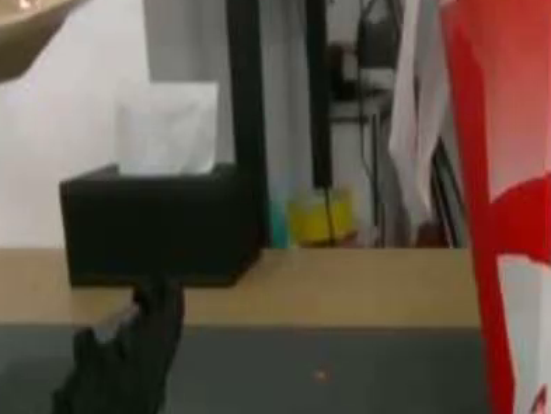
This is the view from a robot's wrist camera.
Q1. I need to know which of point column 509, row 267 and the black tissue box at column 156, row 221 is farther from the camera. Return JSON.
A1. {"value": "black tissue box at column 156, row 221"}

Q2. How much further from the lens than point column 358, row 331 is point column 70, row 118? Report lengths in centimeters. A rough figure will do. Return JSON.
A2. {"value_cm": 38}

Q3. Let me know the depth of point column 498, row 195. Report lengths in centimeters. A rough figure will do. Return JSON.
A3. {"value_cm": 32}

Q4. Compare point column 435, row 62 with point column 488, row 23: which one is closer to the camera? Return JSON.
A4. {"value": "point column 488, row 23"}

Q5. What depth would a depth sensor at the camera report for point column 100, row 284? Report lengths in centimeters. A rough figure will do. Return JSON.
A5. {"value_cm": 86}

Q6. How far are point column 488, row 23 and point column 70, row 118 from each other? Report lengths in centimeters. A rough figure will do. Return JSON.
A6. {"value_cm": 80}

